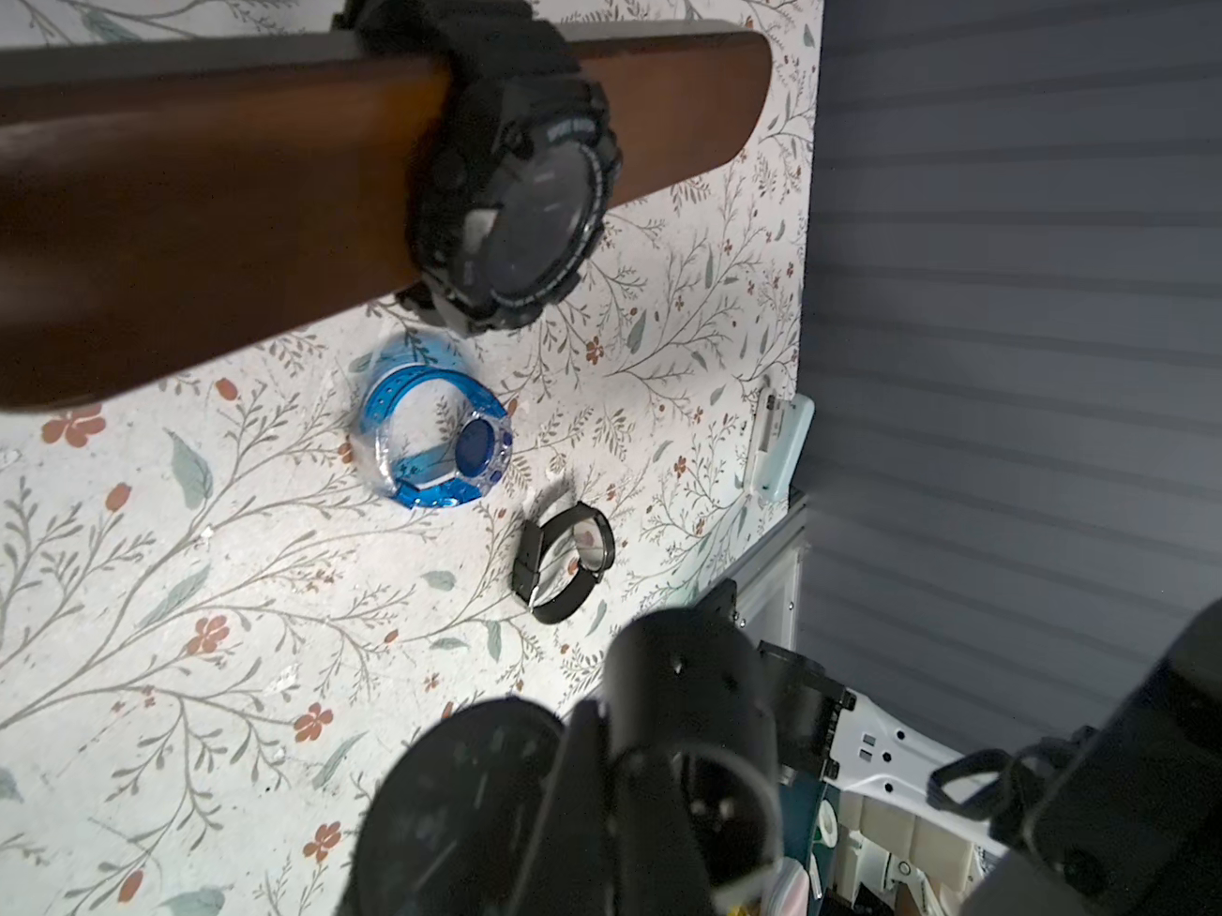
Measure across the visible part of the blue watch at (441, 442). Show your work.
True size: about 7.6 cm
Edges: (361, 412), (506, 466)
Size in the image = sqrt((506 - 361)^2 + (466 - 412)^2) = 155 px
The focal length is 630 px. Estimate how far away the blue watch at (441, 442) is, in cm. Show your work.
Distance from the camera = focal length * true size / size in the image = 630 * 7.6 / 155 = 30.9 cm
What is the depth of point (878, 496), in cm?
74.6
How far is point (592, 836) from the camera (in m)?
0.069
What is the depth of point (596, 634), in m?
0.476
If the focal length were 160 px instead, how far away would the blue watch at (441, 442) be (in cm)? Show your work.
Distance from the camera = focal length * true size / size in the image = 160 * 7.6 / 155 = 7.8 cm
